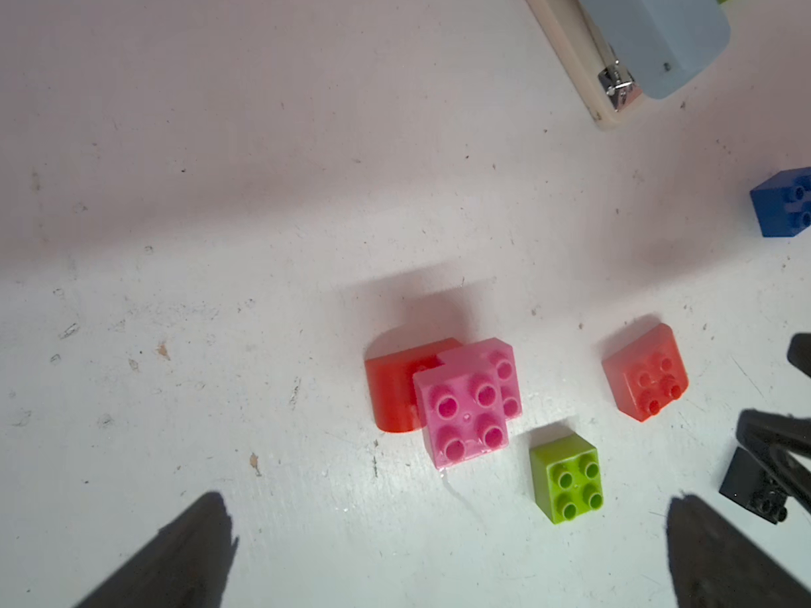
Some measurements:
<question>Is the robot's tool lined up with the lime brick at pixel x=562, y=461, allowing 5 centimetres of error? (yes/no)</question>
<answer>No</answer>
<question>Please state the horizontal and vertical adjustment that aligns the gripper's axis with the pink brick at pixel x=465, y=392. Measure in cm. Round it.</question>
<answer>Right: 1 centimetre, then down: 3 centimetres</answer>
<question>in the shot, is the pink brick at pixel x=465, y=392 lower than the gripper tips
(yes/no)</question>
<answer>No</answer>
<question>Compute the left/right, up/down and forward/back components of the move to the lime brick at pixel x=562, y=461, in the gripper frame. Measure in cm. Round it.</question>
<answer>Right: 6 centimetres, then down: 10 centimetres, then forward: 10 centimetres</answer>
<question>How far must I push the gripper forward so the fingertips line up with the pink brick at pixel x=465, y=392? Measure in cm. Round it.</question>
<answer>Roughly 7 centimetres</answer>
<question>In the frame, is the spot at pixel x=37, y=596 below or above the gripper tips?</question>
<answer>Below</answer>
